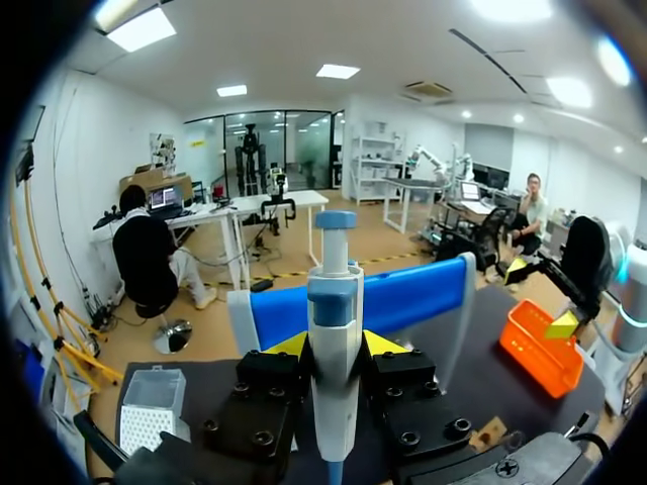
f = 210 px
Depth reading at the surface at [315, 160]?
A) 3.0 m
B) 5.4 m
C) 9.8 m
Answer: B) 5.4 m
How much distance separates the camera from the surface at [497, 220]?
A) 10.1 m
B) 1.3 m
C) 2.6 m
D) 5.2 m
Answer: B) 1.3 m
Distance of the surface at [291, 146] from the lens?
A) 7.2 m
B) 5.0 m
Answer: B) 5.0 m
